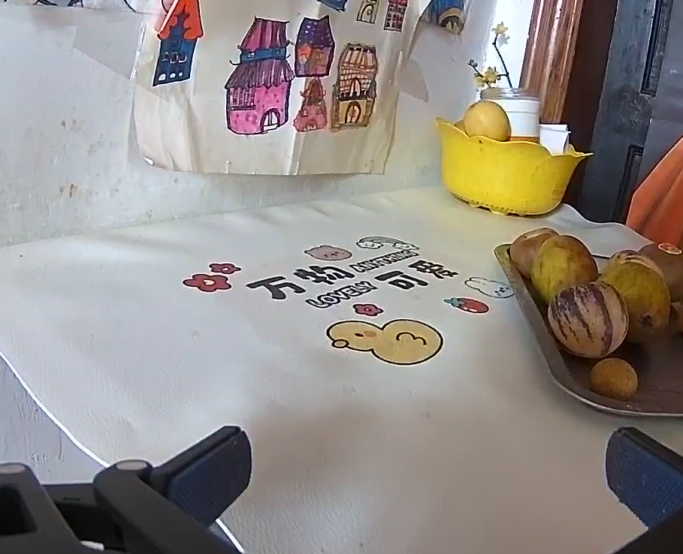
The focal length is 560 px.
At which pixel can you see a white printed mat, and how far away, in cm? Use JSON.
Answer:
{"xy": [243, 347], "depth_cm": 28.8}

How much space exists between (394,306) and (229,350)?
12.8 centimetres

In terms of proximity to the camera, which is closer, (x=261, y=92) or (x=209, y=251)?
(x=209, y=251)

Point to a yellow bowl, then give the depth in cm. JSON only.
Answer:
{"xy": [508, 173], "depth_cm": 65.3}

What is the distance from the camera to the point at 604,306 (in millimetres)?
301

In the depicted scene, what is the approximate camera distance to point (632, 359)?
324mm

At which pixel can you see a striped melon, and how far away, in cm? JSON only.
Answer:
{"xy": [587, 319], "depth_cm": 30.2}

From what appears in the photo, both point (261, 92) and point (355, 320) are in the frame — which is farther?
point (261, 92)

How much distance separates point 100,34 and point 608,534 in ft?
1.470

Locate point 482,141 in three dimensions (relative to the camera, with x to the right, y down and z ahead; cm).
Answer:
(16.7, -16.5, 64.2)

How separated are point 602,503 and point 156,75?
431 mm

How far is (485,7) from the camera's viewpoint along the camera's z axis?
2.515ft

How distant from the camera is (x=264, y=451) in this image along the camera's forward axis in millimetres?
210

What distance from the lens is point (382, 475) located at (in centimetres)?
20.5

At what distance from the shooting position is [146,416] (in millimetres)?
220

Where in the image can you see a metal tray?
[672, 389]

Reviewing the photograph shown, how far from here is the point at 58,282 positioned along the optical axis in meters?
0.324

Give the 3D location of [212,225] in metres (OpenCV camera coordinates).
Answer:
(-0.114, -0.045, 0.481)

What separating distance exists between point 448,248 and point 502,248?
0.052 m

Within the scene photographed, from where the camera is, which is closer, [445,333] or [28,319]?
[28,319]

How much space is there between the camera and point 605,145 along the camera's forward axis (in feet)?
3.074
